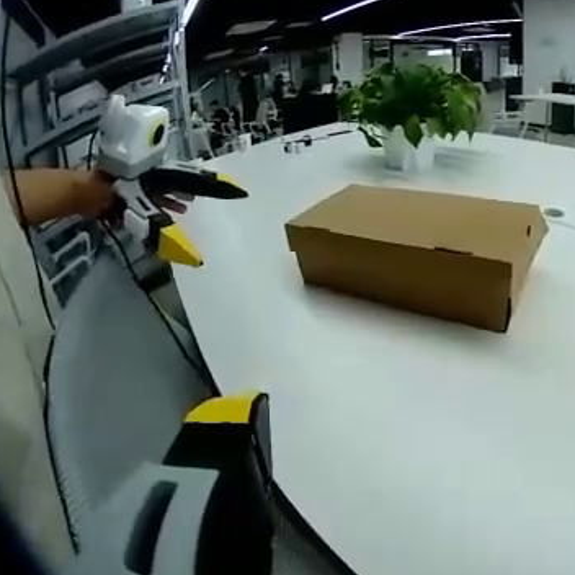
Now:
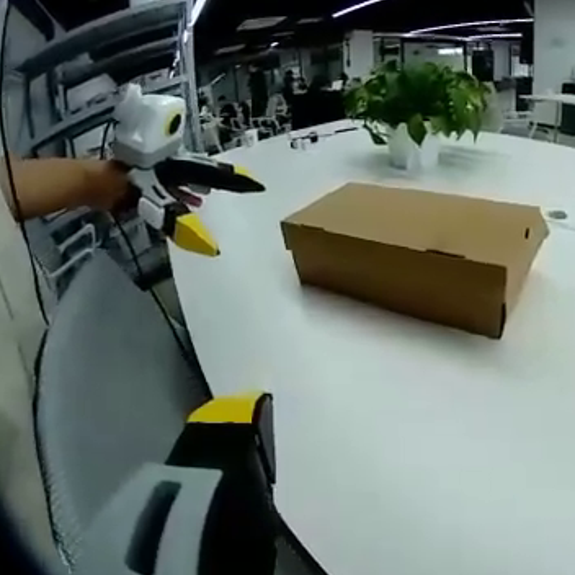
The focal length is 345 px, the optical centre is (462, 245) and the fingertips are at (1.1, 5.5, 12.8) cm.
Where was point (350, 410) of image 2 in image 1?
[361, 407]
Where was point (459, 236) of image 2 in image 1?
[463, 234]
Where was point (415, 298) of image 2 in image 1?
[421, 295]
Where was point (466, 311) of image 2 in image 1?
[472, 306]
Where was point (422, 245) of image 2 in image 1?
[429, 244]
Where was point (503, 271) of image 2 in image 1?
[508, 268]
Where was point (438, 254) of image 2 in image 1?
[445, 251]
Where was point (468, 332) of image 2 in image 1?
[474, 327]
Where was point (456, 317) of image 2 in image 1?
[462, 313]
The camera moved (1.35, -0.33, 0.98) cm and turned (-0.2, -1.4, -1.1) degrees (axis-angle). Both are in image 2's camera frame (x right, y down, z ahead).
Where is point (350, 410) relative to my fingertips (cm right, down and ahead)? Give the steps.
Match in image 1: (361, 407)
Lens distortion: too large to triangulate
Estimated depth ≈ 26.9 cm
Right of the camera ≈ -9.9 cm
Down from the camera ≈ 14.7 cm
Offset = (right, down, depth) - fingertips = (-9.9, 14.7, 26.9) - (1.1, 5.5, 12.8) = (-11.0, 9.2, 14.1) cm
Between the fingers? no
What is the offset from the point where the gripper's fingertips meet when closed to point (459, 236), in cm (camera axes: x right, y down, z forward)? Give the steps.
Match in image 1: (463, 234)
Lens distortion: too large to triangulate
Estimated depth ≈ 35.9 cm
Right of the camera = (x - centre x) · depth / focal length = (459 - 462) · 35.9 / 345 = -0.3 cm
Down from the camera = (y - centre y) · depth / focal length = (236 - 245) · 35.9 / 345 = -0.9 cm
Offset = (right, down, depth) - fingertips = (-0.3, -0.9, 35.9) - (1.1, 5.5, 12.8) = (-1.4, -6.4, 23.1) cm
Between the fingers? no
